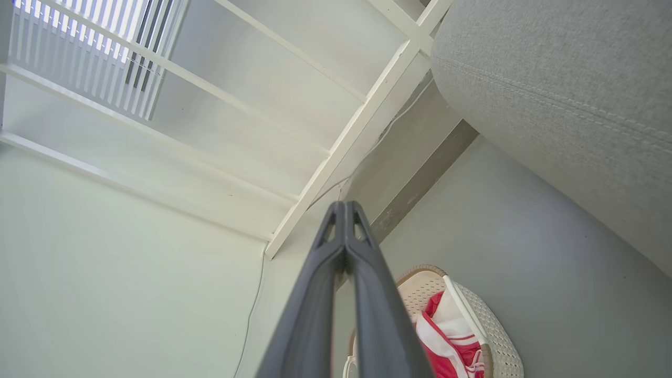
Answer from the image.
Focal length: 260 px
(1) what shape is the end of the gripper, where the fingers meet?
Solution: narrow and tapered
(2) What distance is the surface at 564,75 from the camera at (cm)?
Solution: approximately 18.0 centimetres
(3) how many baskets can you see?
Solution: there's just one basket.
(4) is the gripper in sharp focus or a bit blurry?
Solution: a bit blurry
